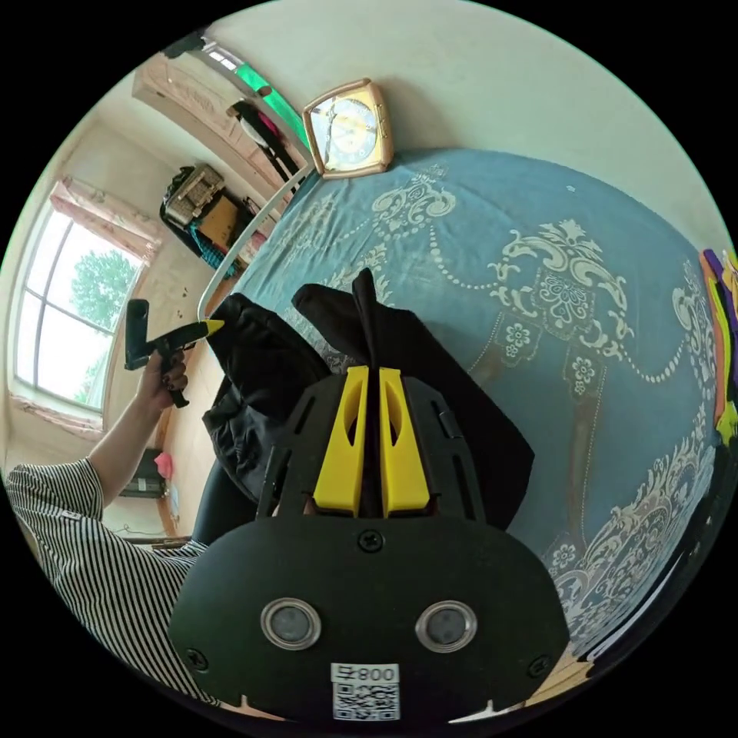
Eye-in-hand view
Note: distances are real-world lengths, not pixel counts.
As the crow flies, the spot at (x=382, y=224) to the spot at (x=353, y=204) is nineteen centimetres.
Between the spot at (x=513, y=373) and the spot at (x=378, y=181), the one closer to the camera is the spot at (x=513, y=373).
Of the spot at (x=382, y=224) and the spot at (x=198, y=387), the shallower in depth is the spot at (x=382, y=224).
